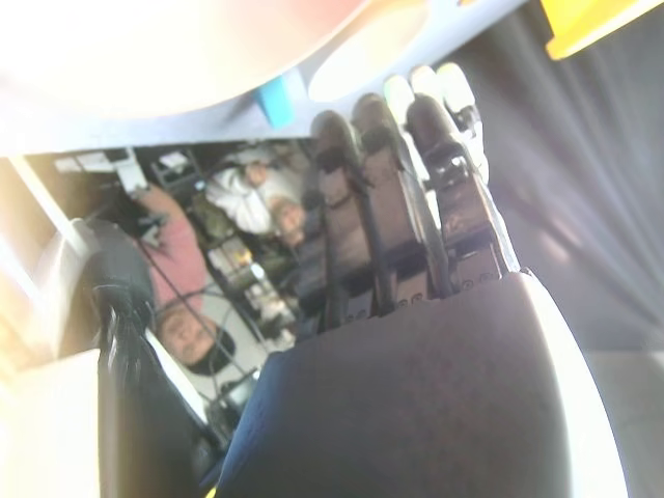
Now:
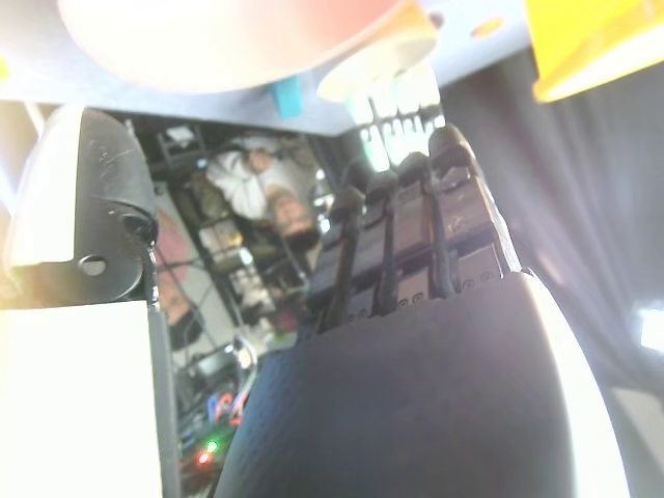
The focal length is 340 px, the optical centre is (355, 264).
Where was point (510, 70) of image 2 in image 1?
[502, 37]
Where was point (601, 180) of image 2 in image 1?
[615, 136]
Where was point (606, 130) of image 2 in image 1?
[613, 83]
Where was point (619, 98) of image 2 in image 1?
[623, 46]
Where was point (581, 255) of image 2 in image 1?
[605, 218]
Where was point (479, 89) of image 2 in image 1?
[472, 63]
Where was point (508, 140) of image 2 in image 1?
[510, 110]
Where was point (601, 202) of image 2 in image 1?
[619, 160]
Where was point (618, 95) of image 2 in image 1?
[622, 44]
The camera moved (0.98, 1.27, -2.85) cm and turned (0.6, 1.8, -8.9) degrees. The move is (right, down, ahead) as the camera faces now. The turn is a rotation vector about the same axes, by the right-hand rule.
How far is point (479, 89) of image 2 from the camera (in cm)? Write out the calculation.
Match in image 1: (472, 63)
Lens distortion: small
Without the rotation = (472, 63) rotated by (-0.6, -1.8, 8.9) degrees = (488, 89)
Shift in x = 488 - 479 = 9 px, too small to triangulate
Depth by eye ≈ 80.0 cm
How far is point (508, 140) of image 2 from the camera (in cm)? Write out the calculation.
Match in image 1: (510, 110)
Lens distortion: small
Without the rotation = (510, 110) rotated by (-0.6, -1.8, 8.9) degrees = (518, 141)
Shift in x = 518 - 508 = 10 px
Pixels from centre = 518 - 355 = 163 px
Depth = (focal length · move right - pixels from centre · move ahead) / shift = (340 · 0.98 - 163 · (-2.85)) / 10 = (333.2 - (-464.55)) / 10 = 797.75 / 10 = 79.8 cm
